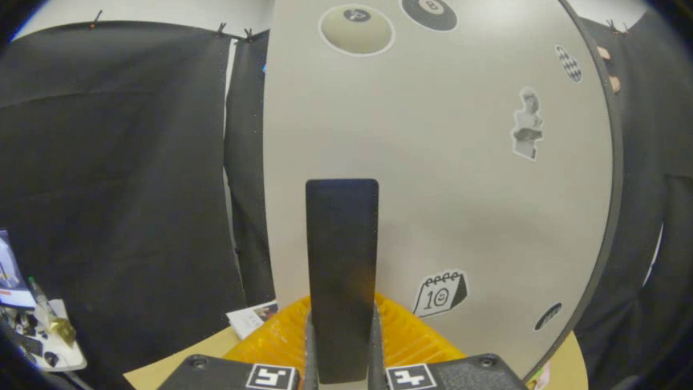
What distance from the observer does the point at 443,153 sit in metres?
0.138

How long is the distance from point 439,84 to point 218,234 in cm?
91.1

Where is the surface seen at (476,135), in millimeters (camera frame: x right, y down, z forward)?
(79, -42, 140)

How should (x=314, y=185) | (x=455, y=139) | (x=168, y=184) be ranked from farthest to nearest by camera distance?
(x=168, y=184) → (x=455, y=139) → (x=314, y=185)

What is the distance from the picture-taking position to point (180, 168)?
2.402ft

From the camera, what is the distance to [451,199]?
0.141 metres

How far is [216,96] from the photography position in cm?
80.8

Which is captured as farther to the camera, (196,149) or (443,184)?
(196,149)

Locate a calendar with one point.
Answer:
[439,294]

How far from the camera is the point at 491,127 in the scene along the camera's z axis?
0.462 feet

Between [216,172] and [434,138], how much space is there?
0.868m

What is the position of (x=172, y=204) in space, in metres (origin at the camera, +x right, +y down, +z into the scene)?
(-0.573, 0.035, 0.714)

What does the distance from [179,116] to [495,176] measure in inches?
36.10

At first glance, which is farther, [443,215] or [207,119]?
[207,119]

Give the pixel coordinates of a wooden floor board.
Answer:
(153, 377)

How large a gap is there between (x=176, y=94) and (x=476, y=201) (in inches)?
37.29

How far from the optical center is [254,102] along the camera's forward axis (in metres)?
0.861

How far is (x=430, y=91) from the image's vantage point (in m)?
0.134

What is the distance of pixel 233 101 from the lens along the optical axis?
2.851 feet

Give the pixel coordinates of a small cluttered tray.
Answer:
(34,318)
